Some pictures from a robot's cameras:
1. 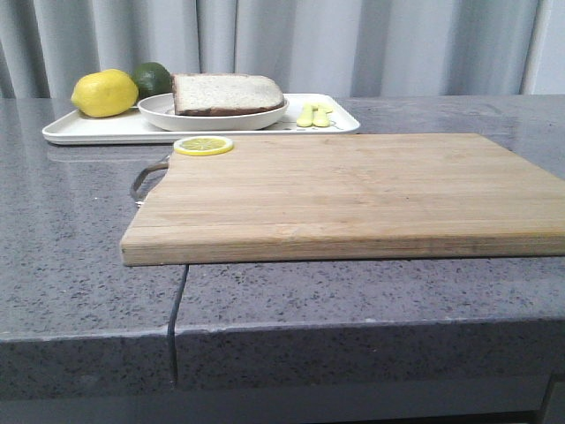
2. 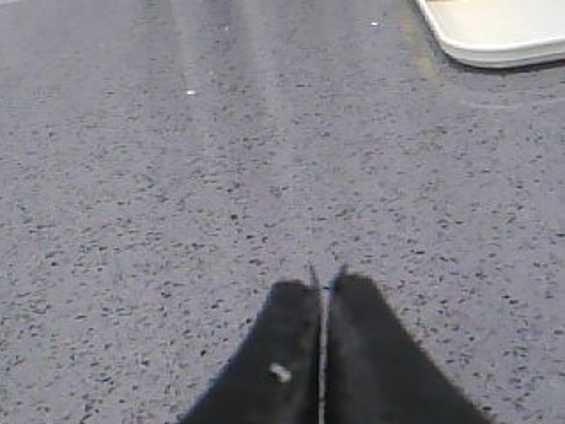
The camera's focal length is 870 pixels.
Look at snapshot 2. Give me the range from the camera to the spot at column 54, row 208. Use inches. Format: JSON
{"estimate_in": 14.2}
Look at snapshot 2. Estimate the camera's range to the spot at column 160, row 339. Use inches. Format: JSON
{"estimate_in": 10.6}
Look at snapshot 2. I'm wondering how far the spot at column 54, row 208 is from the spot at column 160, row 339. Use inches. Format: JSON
{"estimate_in": 4.5}
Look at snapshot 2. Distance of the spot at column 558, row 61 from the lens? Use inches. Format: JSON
{"estimate_in": 15.9}
